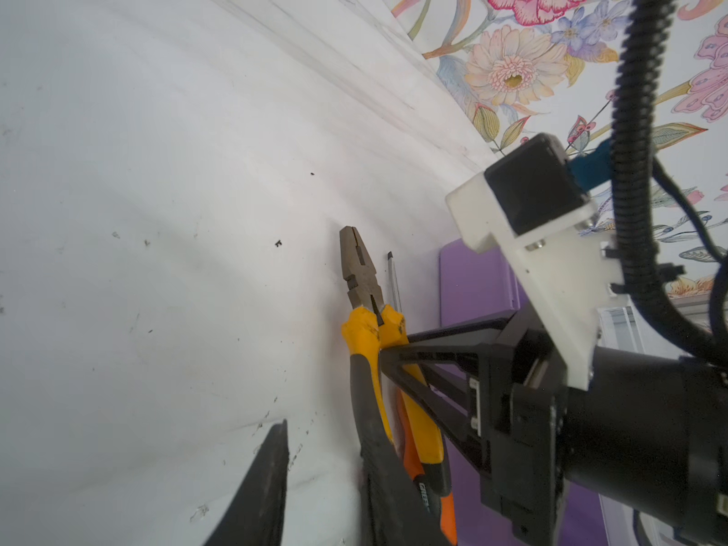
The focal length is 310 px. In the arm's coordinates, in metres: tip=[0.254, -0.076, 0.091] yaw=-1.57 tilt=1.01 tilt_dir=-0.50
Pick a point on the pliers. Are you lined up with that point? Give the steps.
Pliers: at (372, 331)
Spot straight below the gripper: (225, 425)
Offset right in the image ≈ 0.074 m
Offset up in the image ≈ 0.046 m
Image right, in the arm's axes = (cos(yaw), sin(yaw)) = (cos(-1.57), sin(-1.57)) = (0.001, -1.000)
Image up, in the arm's axes = (-sin(yaw), cos(yaw)) = (1.000, 0.001)
Move = offset right × image right + offset up × image up = 0.074 × (0.001, -1.000) + 0.046 × (1.000, 0.001) = (0.046, -0.074) m
Goal = tip + move = (0.254, -0.076) + (0.046, -0.074) = (0.300, -0.150) m
Distance to move = √(0.046² + (-0.074)²) = 0.087 m
Lined up (within 0.02 m)? 0.087 ≥ 0.02, so no
